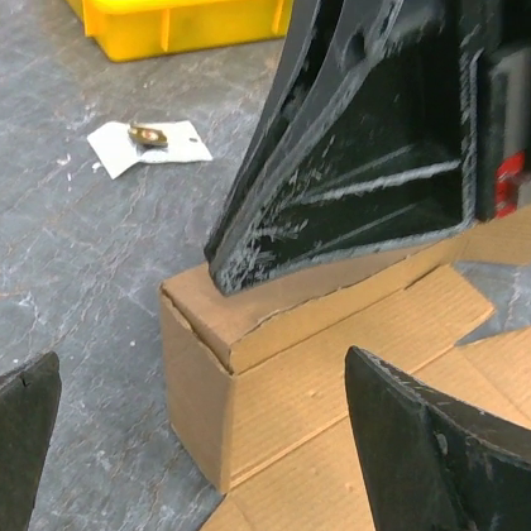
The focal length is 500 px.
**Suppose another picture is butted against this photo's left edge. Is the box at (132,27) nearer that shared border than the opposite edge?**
Yes

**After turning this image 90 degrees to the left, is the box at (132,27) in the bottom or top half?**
Bottom

